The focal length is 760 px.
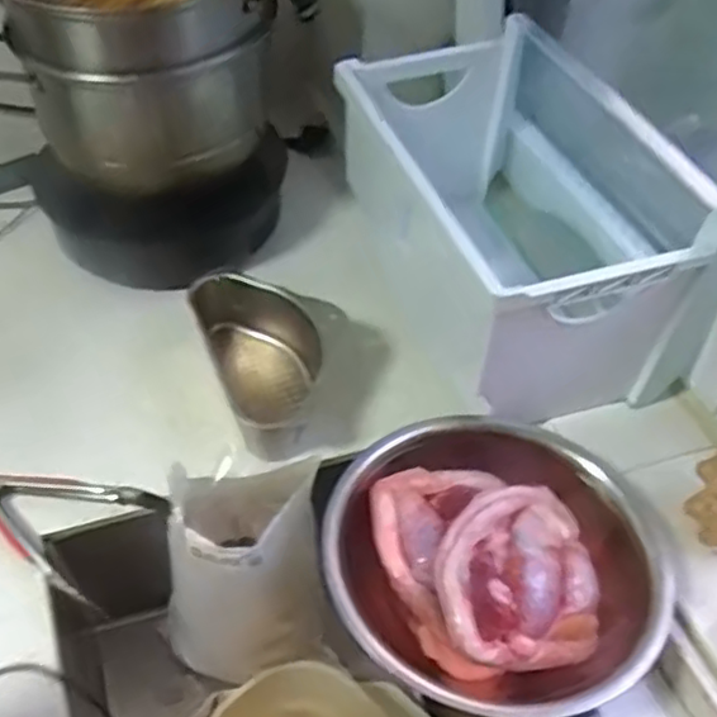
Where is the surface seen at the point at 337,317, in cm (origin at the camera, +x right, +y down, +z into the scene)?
(-2.6, -4.1, 81.4)

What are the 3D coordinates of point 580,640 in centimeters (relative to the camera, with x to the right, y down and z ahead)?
(16.9, 22.0, 60.3)

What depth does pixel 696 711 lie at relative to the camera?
24.05 inches

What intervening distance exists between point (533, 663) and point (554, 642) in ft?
0.072

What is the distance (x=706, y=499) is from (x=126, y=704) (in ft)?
2.003

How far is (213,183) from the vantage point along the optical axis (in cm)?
85.0

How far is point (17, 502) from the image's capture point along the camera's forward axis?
0.692m

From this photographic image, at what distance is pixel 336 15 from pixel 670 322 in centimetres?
60.5

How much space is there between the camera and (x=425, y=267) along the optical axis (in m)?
0.934

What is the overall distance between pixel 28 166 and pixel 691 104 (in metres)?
0.826

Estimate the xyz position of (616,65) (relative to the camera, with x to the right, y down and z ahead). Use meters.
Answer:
(0.290, -0.335, 0.957)

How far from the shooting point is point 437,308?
98.8cm

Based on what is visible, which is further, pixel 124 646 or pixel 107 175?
pixel 107 175

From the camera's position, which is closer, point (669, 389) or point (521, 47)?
point (669, 389)

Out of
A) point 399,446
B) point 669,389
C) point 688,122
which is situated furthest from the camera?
point 688,122

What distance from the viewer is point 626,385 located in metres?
0.763

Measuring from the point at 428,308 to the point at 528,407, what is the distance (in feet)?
0.877

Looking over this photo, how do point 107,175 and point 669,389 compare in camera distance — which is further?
point 107,175

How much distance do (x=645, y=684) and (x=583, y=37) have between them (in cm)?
69.4

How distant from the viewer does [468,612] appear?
1.922 ft

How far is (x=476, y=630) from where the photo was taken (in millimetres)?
580

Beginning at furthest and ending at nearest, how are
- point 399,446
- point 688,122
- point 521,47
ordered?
point 688,122
point 521,47
point 399,446

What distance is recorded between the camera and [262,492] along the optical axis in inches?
29.00
